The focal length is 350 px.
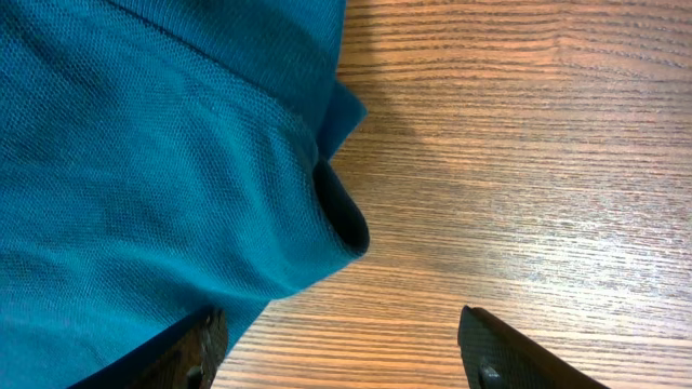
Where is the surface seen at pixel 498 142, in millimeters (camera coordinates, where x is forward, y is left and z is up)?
(138, -62, 20)

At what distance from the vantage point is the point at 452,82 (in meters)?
0.131

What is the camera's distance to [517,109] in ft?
0.433

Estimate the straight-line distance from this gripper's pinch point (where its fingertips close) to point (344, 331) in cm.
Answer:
10.0

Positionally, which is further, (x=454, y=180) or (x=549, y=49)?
(x=454, y=180)

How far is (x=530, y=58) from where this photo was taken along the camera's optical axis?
124 mm

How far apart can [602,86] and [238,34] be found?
0.417 ft

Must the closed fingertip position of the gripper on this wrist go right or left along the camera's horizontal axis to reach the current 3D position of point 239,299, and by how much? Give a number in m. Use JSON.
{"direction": "left", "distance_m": 0.036}

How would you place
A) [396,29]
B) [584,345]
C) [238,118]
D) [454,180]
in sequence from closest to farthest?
[238,118] < [396,29] < [454,180] < [584,345]

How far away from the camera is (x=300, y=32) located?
0.369ft

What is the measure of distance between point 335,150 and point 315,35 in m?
0.042

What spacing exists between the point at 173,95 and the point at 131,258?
0.185 feet

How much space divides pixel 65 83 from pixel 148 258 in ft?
0.196

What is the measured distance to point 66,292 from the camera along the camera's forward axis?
12.1 centimetres

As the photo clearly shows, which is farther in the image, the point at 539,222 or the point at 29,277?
the point at 539,222

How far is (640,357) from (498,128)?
0.142 meters

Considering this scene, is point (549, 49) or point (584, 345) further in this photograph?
point (584, 345)

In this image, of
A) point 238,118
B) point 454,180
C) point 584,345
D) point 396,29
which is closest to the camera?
point 238,118

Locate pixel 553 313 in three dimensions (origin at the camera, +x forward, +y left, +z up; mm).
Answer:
(167, -101, -58)

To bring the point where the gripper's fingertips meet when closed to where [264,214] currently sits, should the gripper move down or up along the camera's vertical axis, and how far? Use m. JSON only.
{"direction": "up", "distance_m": 0.028}

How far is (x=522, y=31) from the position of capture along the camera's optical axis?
0.121 m

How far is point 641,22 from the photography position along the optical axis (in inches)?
4.58

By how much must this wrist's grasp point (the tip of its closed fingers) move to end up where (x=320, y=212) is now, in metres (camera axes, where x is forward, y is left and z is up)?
(0.012, 0.007, 0.029)

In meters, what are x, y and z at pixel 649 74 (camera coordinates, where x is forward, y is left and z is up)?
(0.122, -0.108, 0.042)

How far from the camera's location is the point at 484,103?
0.132m

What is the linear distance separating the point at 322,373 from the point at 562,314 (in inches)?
5.15

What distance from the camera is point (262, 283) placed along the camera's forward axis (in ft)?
0.390
